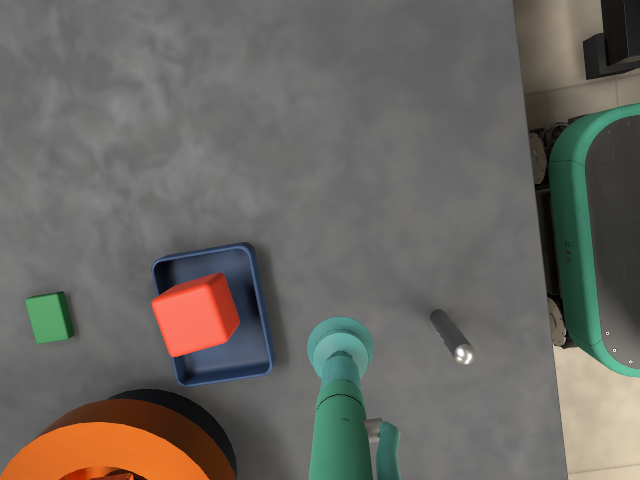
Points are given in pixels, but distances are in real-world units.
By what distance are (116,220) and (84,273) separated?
0.061m

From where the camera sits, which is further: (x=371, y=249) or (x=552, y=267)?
(x=552, y=267)

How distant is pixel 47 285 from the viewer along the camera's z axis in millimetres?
436

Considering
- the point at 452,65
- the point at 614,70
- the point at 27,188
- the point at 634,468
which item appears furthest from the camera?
the point at 634,468

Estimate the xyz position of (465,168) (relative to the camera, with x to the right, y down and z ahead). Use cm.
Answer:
(12.8, -6.3, 40.4)

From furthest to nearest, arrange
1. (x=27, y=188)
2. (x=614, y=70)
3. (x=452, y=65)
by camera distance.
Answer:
(x=614, y=70)
(x=27, y=188)
(x=452, y=65)

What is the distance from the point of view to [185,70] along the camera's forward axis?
403 mm

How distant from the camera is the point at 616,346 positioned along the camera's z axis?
91.6 cm

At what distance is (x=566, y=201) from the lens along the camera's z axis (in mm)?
920

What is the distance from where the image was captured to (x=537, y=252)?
0.412m

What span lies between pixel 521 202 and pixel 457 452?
244 mm

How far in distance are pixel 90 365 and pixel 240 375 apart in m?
0.154

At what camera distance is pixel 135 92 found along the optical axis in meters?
0.408

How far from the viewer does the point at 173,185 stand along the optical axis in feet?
1.370

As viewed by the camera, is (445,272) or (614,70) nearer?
(445,272)

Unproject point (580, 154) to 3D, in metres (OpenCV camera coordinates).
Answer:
(0.495, -0.162, 0.870)

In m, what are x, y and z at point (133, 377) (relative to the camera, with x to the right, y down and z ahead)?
(-0.181, 0.133, 0.444)

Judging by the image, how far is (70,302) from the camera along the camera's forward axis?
437 millimetres

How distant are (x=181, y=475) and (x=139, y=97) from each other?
0.320 meters

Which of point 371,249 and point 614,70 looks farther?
point 614,70

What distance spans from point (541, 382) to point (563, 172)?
2.034ft

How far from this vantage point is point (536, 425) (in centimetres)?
43.3

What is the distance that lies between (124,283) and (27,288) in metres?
0.095
